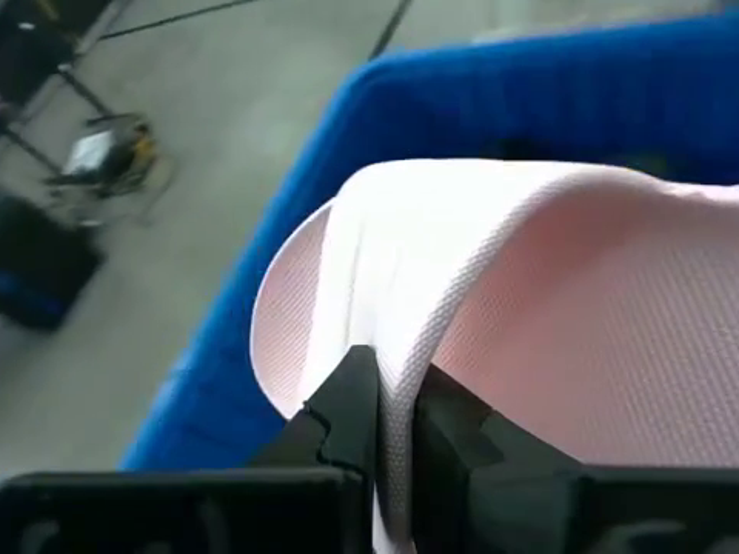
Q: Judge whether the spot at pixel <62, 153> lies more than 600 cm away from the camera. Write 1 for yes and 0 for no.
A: 0
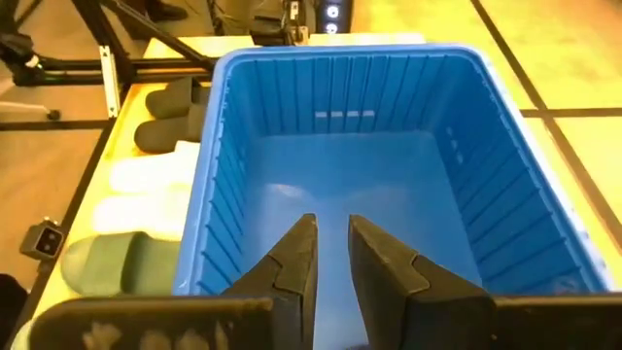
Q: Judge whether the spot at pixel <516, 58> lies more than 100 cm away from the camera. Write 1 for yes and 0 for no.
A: 1
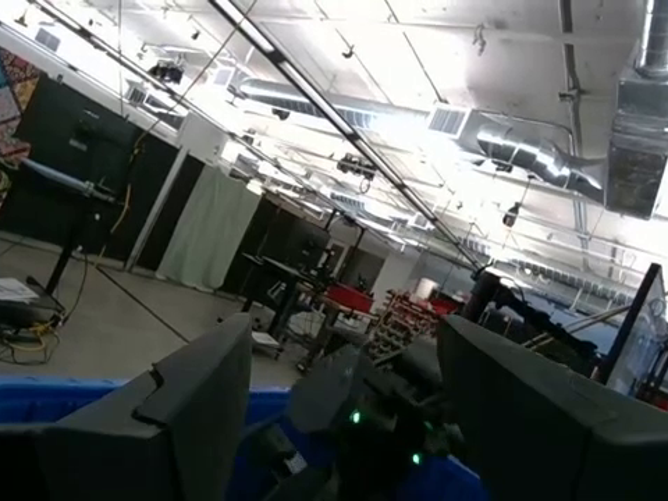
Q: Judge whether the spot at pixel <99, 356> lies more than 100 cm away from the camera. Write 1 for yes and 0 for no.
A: 1
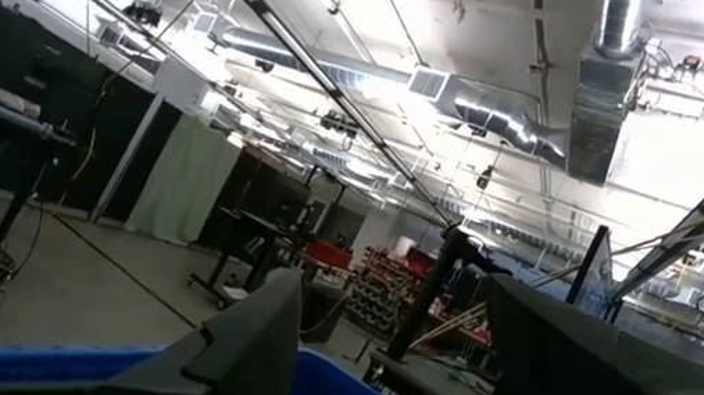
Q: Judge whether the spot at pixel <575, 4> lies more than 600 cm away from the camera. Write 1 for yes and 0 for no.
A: 0
